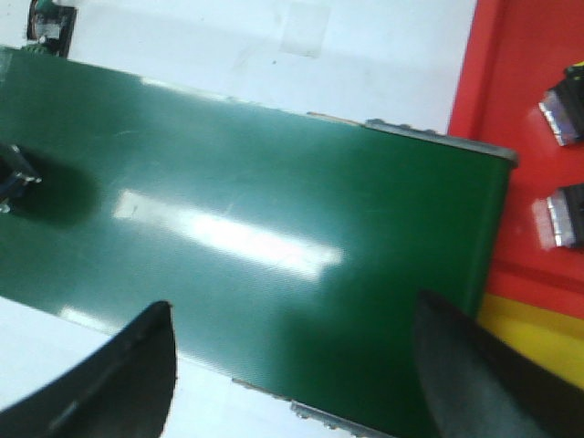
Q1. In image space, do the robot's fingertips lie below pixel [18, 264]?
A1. Yes

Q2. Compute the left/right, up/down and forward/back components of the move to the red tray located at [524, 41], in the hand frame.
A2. Right: 6.1 inches, then up: 2.7 inches, then forward: 9.1 inches

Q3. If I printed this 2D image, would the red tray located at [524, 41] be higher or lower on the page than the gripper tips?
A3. Higher

